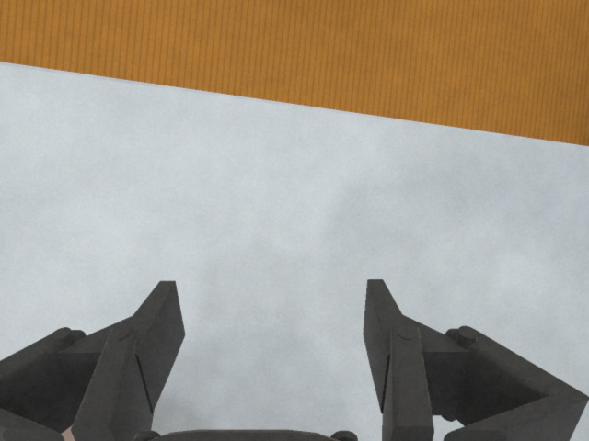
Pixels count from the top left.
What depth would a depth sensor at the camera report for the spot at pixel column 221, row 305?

18.4 cm

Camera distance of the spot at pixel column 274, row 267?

18.8 cm

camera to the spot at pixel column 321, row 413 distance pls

19.4 cm

